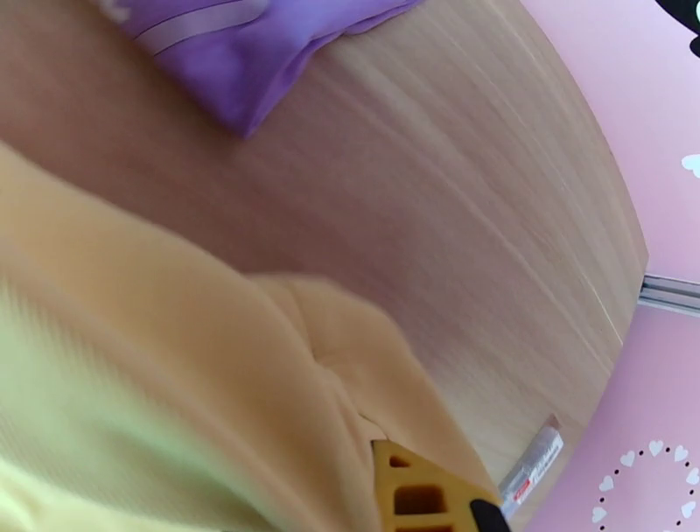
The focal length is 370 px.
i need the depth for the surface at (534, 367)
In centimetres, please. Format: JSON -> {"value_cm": 27.3}
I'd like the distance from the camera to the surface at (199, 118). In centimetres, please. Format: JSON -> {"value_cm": 13.8}
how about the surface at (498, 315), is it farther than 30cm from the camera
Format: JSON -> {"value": false}
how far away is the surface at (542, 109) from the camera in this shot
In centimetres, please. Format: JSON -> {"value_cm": 24.3}
